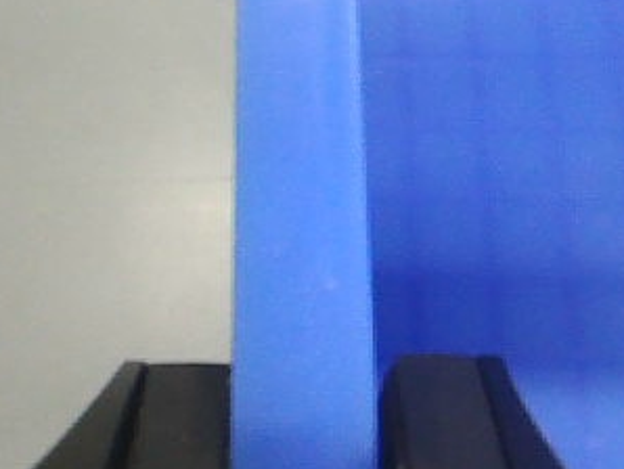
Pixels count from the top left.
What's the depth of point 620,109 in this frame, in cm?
Looks like 30.2 cm.
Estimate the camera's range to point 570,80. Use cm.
Looks like 30.0 cm.
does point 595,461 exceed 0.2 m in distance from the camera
yes
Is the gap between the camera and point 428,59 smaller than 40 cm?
yes
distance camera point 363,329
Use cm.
Estimated at 11.1 cm.
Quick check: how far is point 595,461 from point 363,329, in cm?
18.6 cm or so.
